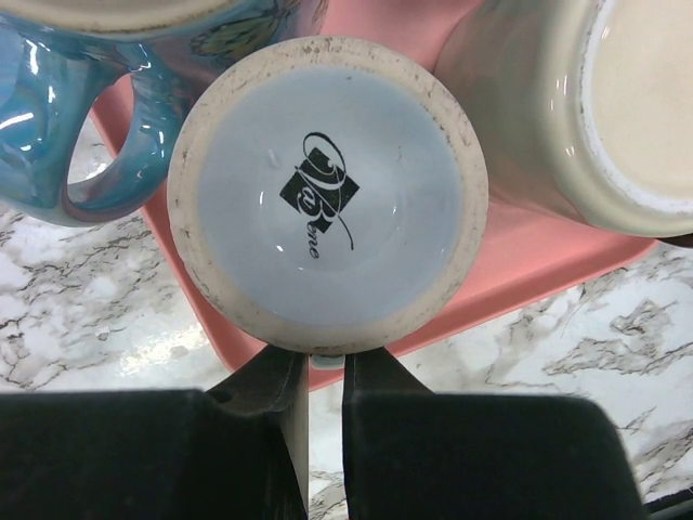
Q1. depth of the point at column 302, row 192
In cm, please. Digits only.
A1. 9.1

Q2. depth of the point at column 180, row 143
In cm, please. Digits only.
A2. 8.1

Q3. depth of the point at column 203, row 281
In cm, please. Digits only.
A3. 9.0

